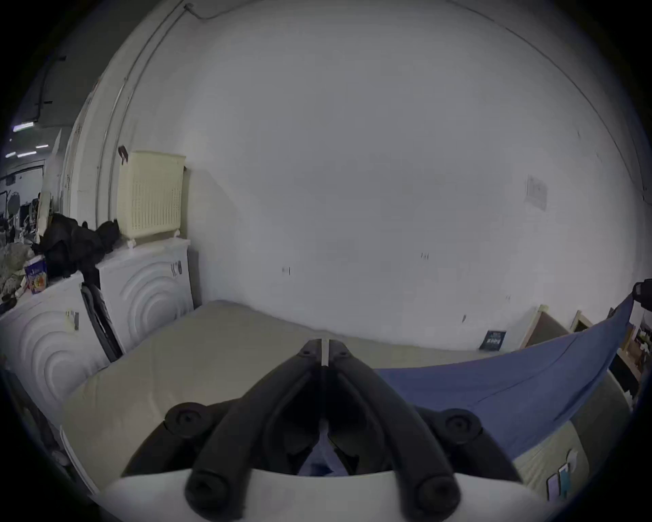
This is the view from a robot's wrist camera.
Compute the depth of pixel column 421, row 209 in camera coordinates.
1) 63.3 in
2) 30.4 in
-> 2)
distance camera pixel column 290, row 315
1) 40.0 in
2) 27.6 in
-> 1)
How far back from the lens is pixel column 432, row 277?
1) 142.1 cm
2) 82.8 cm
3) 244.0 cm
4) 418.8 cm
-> 2)
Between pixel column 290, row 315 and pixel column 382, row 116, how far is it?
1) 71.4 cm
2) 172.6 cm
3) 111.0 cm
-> 3)
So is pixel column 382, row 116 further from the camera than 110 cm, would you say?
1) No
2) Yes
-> 1)
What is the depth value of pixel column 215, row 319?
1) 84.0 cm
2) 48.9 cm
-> 1)
